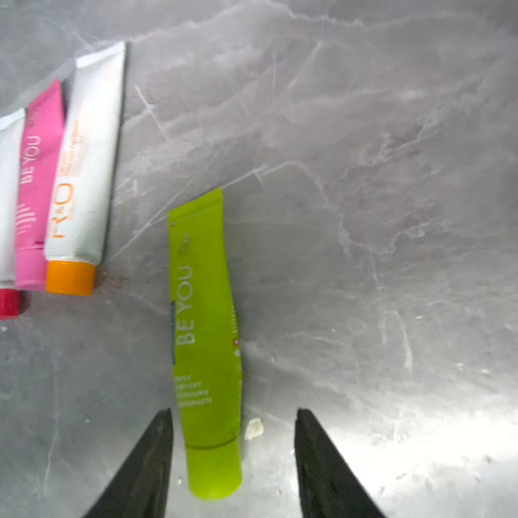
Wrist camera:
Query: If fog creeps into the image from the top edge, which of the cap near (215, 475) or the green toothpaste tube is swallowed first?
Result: The green toothpaste tube
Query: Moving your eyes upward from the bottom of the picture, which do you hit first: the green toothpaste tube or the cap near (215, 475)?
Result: The cap
